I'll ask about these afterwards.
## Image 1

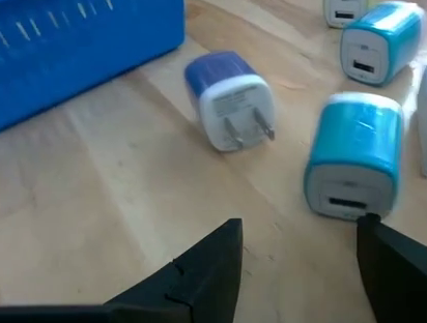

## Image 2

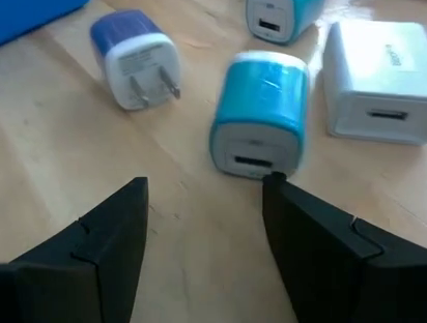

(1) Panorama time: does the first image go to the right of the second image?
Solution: no
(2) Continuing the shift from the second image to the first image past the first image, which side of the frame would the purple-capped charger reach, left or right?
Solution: right
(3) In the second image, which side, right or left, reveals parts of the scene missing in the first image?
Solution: right
